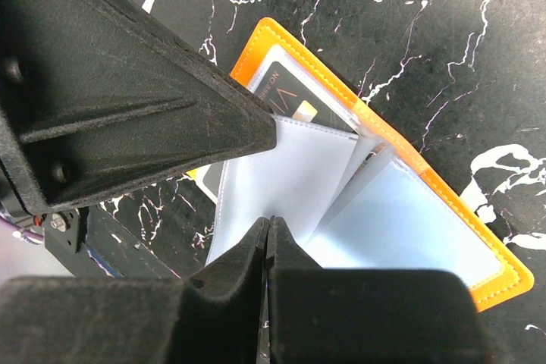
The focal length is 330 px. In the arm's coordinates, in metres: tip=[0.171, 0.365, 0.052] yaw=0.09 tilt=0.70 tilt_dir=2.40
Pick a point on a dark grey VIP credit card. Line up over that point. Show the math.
Dark grey VIP credit card: at (290, 98)
Going straight down, the gripper lands at: (303, 196)
Error right in the image ≈ -0.002 m
Error up in the image ≈ 0.053 m
Image right, in the arm's axes = (cos(yaw), sin(yaw)) = (cos(0.09), sin(0.09)) = (0.996, 0.090)
Image up, in the arm's axes = (-sin(yaw), cos(yaw)) = (-0.090, 0.996)
Move = error right * image right + error up * image up = -0.002 * (0.996, 0.090) + 0.053 * (-0.090, 0.996) = (-0.007, 0.053) m
Target = tip + move = (0.171, 0.365) + (-0.007, 0.053) = (0.164, 0.418) m
Length of the move = sqrt((-0.007)^2 + 0.053^2) = 0.053 m
Lined up before the move (within 0.02 m)? 0.053 >= 0.02, so no
